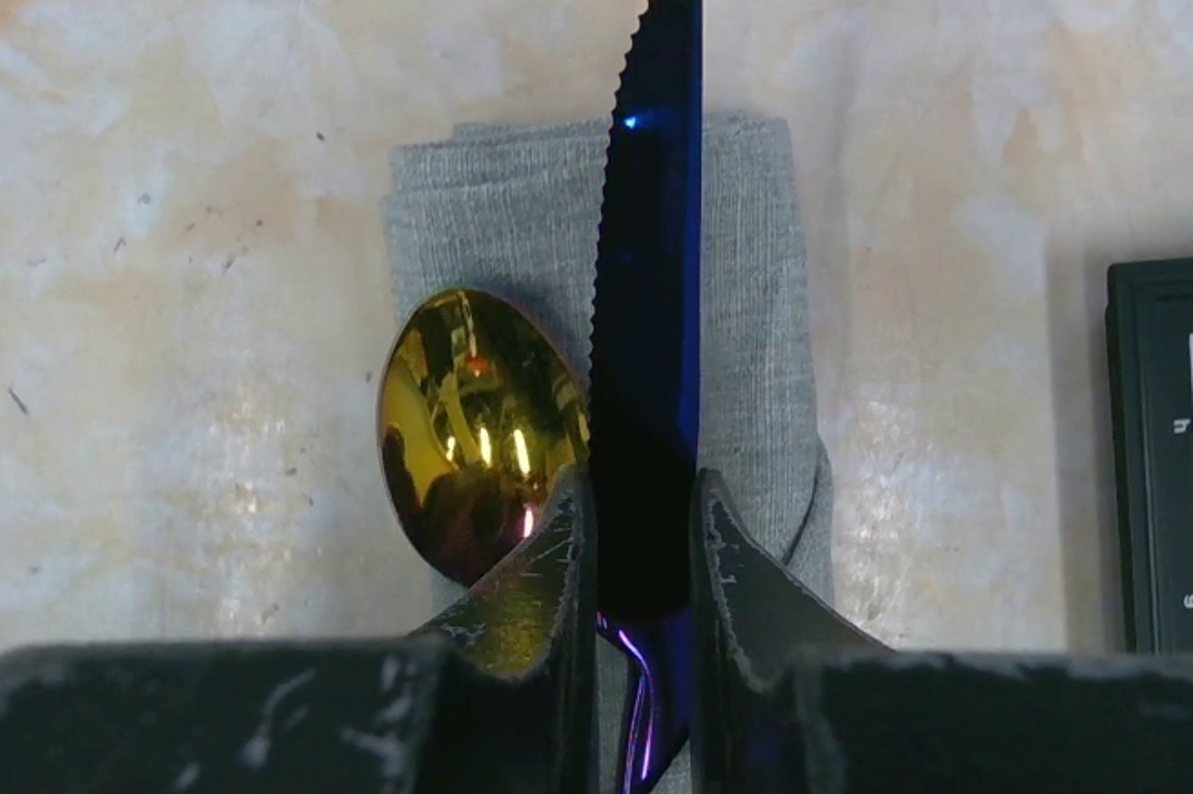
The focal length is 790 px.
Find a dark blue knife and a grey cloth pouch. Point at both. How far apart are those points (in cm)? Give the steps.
Dark blue knife: at (645, 325), depth ≈ 13.0 cm
Grey cloth pouch: at (490, 210), depth ≈ 16.8 cm
Offset across the image ≈ 4.4 cm
Depth offset = 16.8 - 13.0 = 3.8 cm
Total distance = sqrt(offset across the image^2 + depth offset^2) = sqrt(4.4^2 + 3.8^2) = 5.8 cm
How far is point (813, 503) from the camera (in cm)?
17.1
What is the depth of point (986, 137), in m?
0.176
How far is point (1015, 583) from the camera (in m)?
0.179
